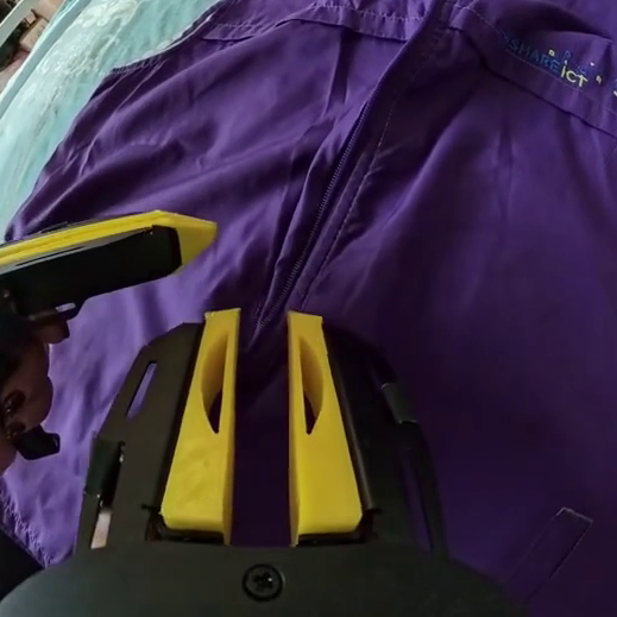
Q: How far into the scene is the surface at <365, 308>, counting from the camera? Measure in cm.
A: I'd estimate 20.3 cm.
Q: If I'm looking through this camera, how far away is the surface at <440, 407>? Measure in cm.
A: Maybe 18.6 cm.
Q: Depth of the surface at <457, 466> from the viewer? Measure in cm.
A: About 17.7 cm.
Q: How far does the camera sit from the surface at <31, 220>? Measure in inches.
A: Close to 9.9 in.
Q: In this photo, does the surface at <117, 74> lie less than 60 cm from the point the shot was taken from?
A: yes
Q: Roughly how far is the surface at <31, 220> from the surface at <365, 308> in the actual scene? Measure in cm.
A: Approximately 32.2 cm.
